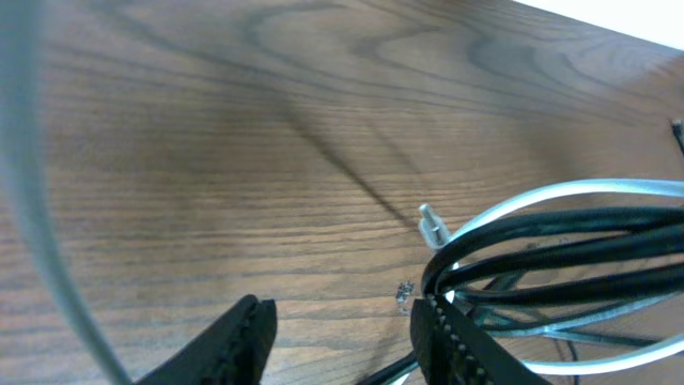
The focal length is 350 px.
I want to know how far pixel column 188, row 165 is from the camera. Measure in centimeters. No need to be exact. 23 centimeters, roughly.
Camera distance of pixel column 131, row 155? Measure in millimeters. 215 millimeters, roughly.
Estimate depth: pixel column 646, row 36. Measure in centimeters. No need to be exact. About 57 centimeters from the camera.
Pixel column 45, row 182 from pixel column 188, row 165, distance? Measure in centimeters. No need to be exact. Just about 8 centimeters.
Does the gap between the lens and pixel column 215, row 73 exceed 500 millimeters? No
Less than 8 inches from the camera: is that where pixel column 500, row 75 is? No
